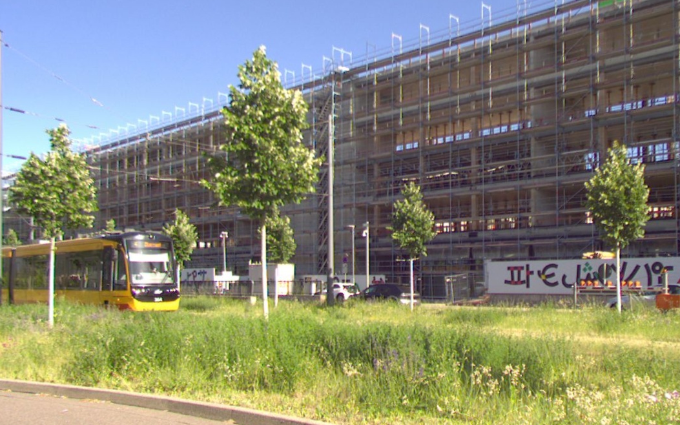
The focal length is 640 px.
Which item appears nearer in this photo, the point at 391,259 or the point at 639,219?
the point at 639,219

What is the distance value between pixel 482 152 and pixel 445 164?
355 inches

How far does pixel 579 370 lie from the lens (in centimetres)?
872

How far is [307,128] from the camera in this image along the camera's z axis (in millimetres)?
11893

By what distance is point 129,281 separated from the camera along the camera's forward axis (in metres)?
26.4

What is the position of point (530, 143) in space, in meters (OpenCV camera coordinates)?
(14.33, -5.05, 47.60)

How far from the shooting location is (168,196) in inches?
3231

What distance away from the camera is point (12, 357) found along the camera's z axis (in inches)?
400

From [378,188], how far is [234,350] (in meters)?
50.7

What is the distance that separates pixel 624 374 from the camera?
8706 mm

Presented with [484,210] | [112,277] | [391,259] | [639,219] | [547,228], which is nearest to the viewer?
[639,219]

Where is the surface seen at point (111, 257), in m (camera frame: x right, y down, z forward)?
(-9.34, 1.83, 27.45)

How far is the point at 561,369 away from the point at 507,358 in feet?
4.20

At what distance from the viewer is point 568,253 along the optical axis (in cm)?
4445

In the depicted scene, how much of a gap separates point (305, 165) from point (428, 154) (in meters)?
43.6

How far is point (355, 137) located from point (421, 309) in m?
33.0

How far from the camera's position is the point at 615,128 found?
1711 inches

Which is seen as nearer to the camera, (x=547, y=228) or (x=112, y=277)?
(x=112, y=277)

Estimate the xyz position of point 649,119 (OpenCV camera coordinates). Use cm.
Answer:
(2048, -603, 4140)

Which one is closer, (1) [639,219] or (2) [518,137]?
(1) [639,219]

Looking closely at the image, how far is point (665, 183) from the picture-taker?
43.0 m

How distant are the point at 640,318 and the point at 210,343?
14015 mm

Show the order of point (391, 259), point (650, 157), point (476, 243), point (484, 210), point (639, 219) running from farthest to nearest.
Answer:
point (391, 259)
point (484, 210)
point (476, 243)
point (650, 157)
point (639, 219)
